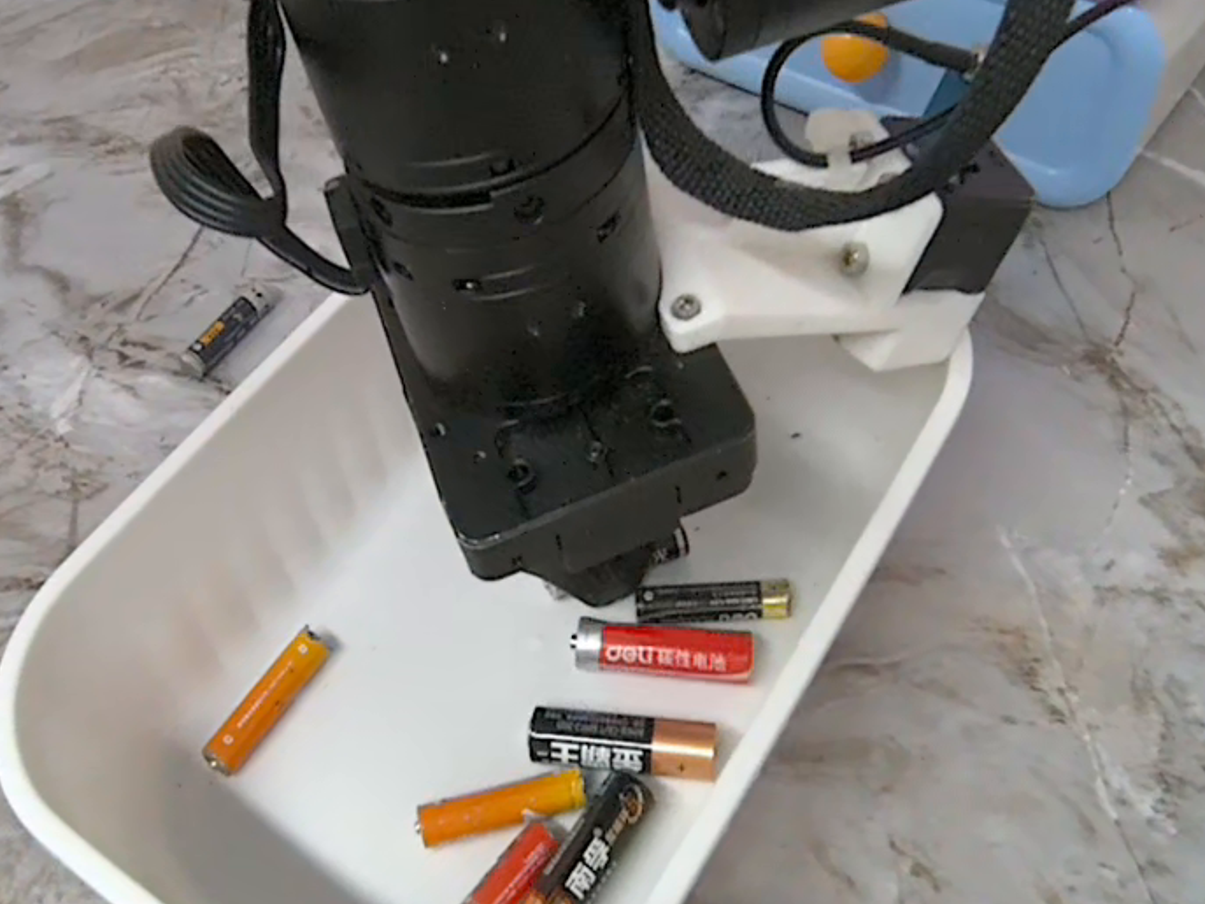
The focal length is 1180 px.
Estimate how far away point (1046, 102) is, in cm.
39.7
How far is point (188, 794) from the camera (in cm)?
31.7
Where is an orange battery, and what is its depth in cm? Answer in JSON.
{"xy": [302, 657], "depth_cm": 32.9}
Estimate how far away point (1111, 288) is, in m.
0.403
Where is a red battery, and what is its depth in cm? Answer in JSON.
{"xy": [651, 650], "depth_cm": 31.9}
